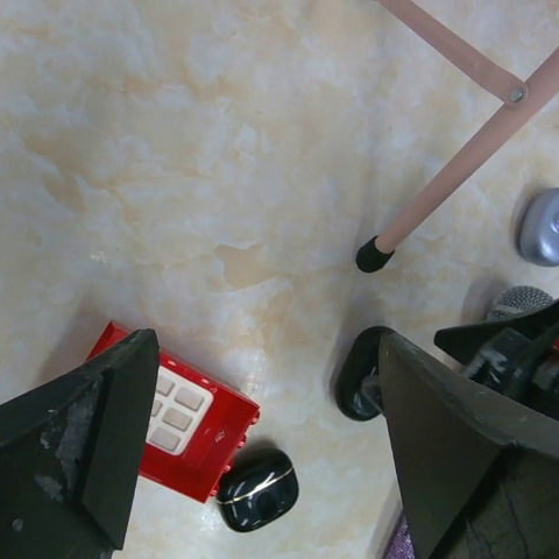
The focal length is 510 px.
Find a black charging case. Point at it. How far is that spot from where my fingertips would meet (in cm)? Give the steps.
Where the fingertips would meet: at (264, 345), depth ≈ 14.9 cm
Black charging case: at (257, 486), depth ≈ 31.1 cm
Forward = object depth − fingertip depth = 31.1 − 14.9 = 16.2 cm
Right of the fingertips ≈ -0.4 cm
Down from the fingertips ≈ 10.9 cm
Straight-line distance = √(forward² + right² + down²) = √(16.2² + (-0.4)² + 10.9²) = 19.5 cm
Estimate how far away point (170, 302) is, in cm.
30.6
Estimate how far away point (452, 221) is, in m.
0.380
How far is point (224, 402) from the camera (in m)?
0.316
